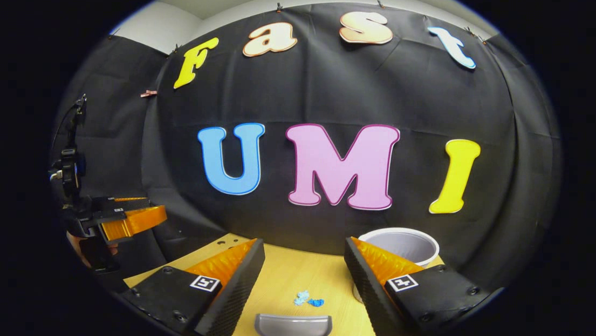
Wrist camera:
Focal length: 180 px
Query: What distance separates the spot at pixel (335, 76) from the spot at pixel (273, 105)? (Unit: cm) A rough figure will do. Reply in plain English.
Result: A string stretched from the spot at pixel (335, 76) to the spot at pixel (273, 105) would measure 23 centimetres.
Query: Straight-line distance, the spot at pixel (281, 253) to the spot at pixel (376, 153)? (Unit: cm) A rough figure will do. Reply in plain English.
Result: From the spot at pixel (281, 253) to the spot at pixel (376, 153) it is 61 centimetres.
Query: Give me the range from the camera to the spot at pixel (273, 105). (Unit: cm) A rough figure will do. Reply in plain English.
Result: The distance between the camera and the spot at pixel (273, 105) comes out to 54 centimetres.
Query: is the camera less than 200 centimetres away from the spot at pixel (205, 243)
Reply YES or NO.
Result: YES
